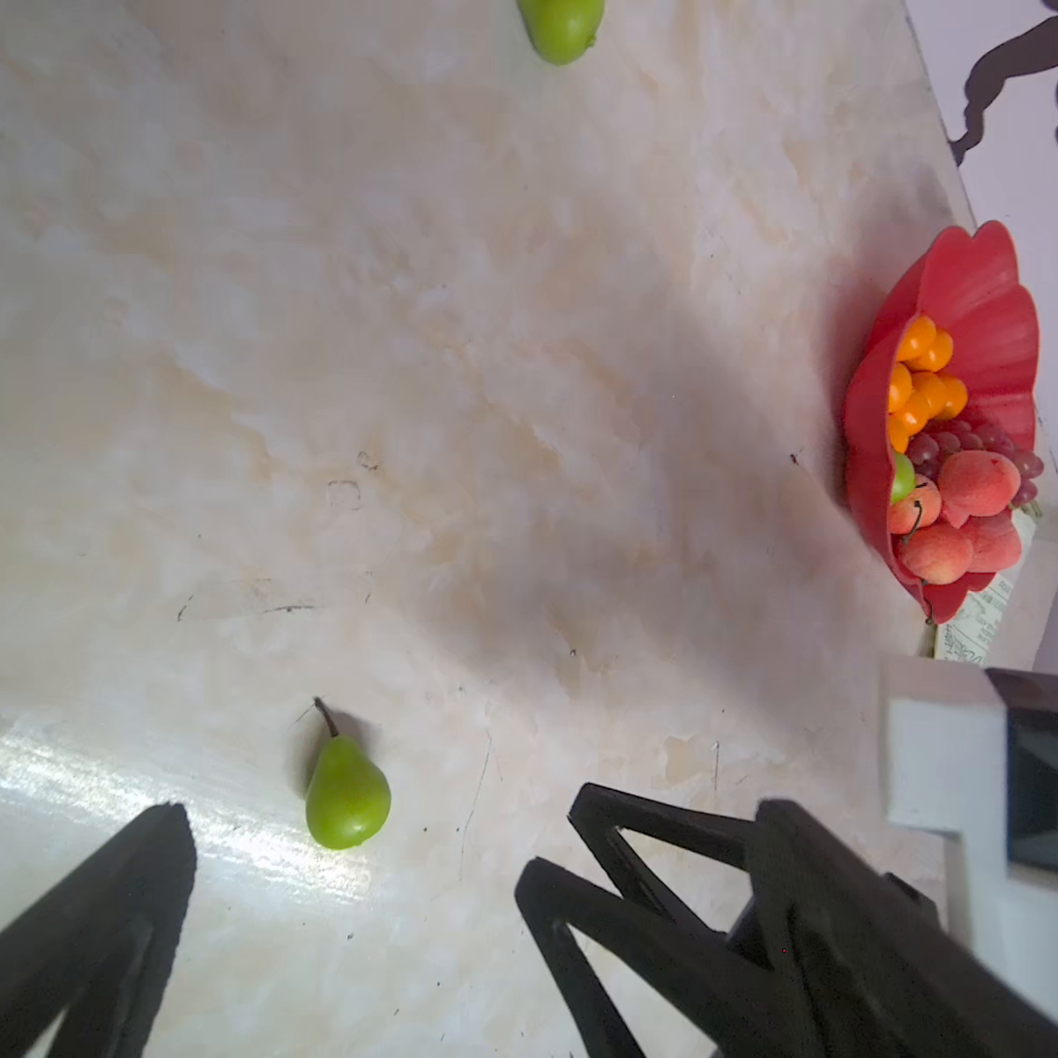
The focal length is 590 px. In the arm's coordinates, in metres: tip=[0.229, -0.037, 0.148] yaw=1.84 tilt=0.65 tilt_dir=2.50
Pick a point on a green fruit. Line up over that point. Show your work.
Green fruit: pixel (347, 799)
Where the gripper would land: (257, 626)
Error right in the image ~ 0.024 m
Error up in the image ~ -0.056 m
Image right, in the arm's axes = (cos(yaw), sin(yaw)) = (cos(1.84), sin(1.84)) = (-0.266, 0.964)
Image up, in the arm's axes = (-sin(yaw), cos(yaw)) = (-0.964, -0.266)
Move = error right * image right + error up * image up = 0.024 * (-0.266, 0.964) + (-0.056) * (-0.964, -0.266) = (0.048, 0.038) m
New position = tip + move = (0.229, -0.037) + (0.048, 0.038) = (0.277, 0.001) m
Length of the move = sqrt(0.048**2 + 0.038**2) = 0.061 m
Lined up to begin with (within 0.02 m)? 0.061 >= 0.02, so no
